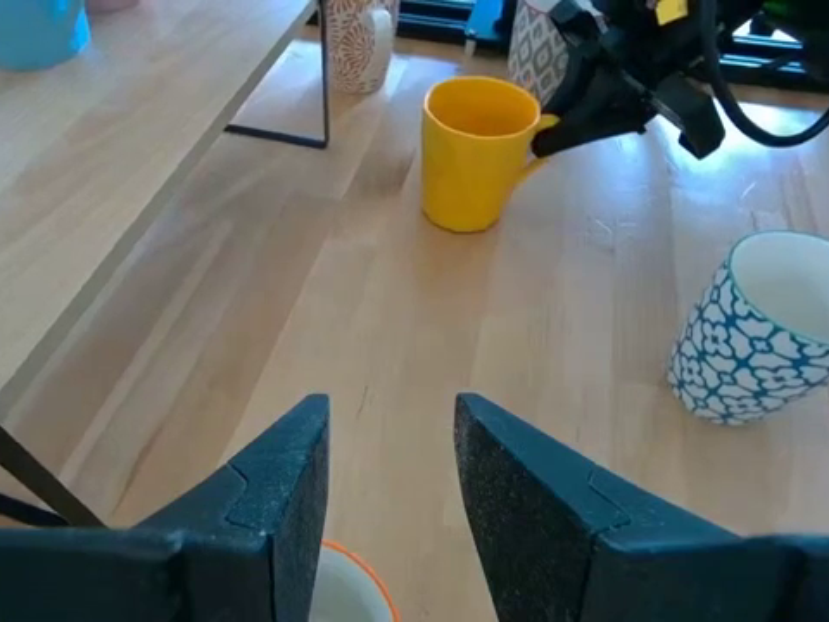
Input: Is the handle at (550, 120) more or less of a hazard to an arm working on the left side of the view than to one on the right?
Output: less
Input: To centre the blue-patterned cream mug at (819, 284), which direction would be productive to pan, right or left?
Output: right
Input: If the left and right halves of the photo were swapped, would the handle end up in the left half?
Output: yes
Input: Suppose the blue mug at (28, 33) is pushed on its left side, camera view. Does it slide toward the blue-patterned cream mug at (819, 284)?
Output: yes
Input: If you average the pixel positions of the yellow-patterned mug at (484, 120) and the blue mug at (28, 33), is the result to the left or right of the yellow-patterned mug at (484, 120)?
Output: left
